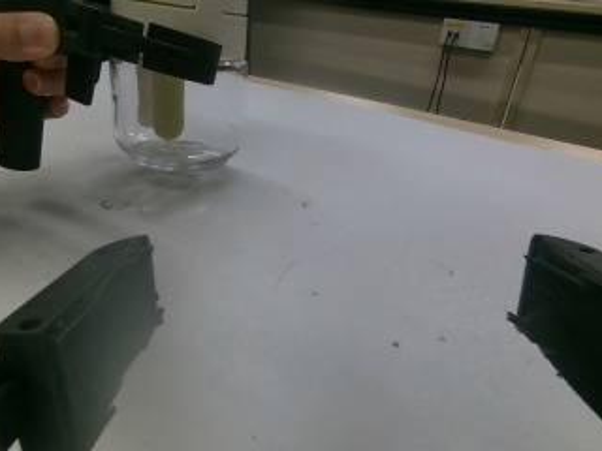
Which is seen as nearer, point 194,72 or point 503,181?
point 194,72

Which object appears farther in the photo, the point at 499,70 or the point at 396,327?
the point at 499,70

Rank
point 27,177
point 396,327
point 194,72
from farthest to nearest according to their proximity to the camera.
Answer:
point 27,177
point 194,72
point 396,327

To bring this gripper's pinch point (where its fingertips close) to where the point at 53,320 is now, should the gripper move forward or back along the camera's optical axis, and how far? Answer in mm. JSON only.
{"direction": "back", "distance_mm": 50}

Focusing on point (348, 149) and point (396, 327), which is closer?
point (396, 327)

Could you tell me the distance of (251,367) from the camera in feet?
0.55

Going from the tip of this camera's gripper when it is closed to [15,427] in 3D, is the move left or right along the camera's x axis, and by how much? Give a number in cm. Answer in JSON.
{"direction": "left", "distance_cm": 5.2}

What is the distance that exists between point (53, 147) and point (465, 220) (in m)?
0.33

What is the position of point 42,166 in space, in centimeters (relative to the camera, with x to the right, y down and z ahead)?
(-19.9, -4.6, 31.3)

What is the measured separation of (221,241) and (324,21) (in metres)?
1.46

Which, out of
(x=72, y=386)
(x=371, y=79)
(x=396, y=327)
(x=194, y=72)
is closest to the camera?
(x=72, y=386)

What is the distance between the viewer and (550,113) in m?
1.31

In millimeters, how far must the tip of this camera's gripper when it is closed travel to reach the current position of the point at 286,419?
75

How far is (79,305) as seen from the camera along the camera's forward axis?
6.7 centimetres

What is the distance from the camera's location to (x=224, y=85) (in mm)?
250

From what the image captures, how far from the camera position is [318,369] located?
0.551ft

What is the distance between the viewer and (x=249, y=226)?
254 millimetres

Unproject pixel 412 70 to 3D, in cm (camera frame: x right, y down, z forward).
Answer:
(39.1, -54.3, 142.5)

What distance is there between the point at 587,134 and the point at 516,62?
32.0 cm

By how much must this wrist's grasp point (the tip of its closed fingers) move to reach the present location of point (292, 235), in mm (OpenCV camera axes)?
(-14, 0, 135)

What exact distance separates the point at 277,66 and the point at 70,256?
1572 millimetres

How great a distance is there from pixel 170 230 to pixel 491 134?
0.38 metres

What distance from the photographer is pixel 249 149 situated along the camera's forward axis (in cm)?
35.2

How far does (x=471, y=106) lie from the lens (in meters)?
1.40

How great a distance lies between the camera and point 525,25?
4.044 ft

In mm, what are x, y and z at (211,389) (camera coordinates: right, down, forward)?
(-35, 64, 158)
